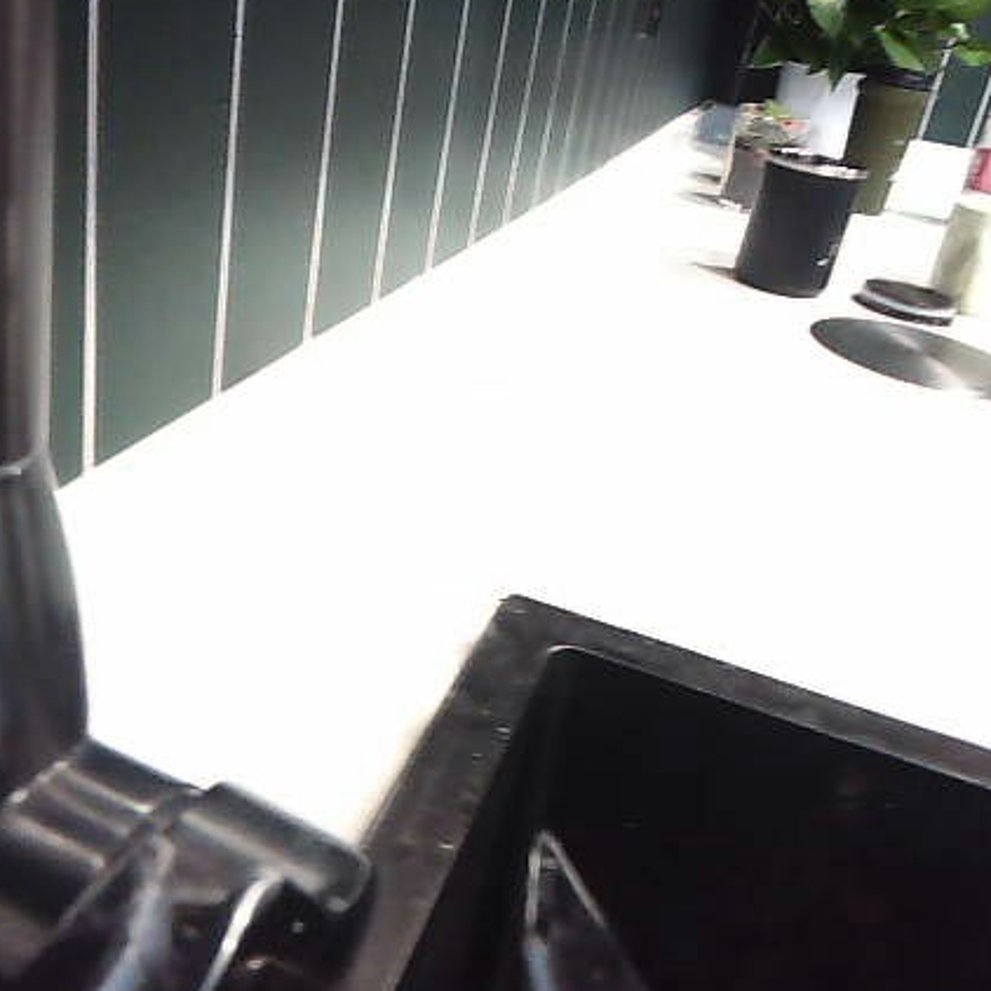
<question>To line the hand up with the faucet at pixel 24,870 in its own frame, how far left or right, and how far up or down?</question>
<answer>58 mm to the left, 58 mm down</answer>
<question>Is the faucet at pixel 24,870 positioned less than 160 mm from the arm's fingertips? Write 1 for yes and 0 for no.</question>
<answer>1</answer>
